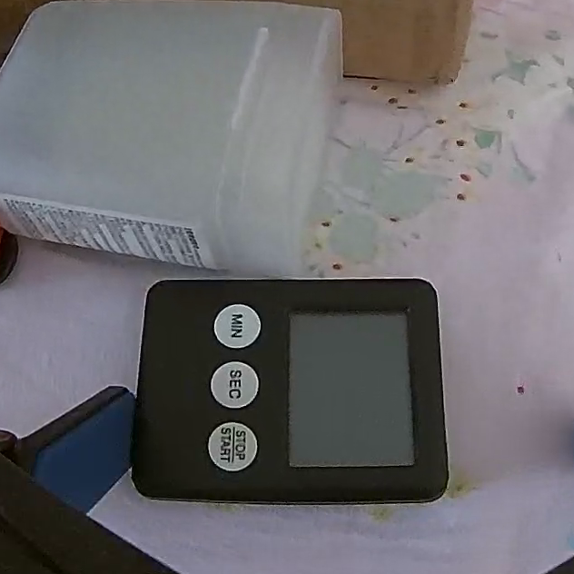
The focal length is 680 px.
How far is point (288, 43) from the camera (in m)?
0.148
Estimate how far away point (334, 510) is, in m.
0.140
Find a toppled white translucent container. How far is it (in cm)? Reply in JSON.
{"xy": [149, 129], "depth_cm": 13.9}
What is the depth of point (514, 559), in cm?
13.6
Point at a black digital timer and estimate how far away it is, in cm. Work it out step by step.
Pixel: (275, 391)
Edge pixels: (289, 280), (290, 503)
Span in pixels = sqrt((290 - 289)**2 + (503 - 280)**2) = 223 px
Physical span ~ 5.0 cm
Distance = focal length * physical span / span in pixels = 680 * 5.0 / 223 = 15.2 cm
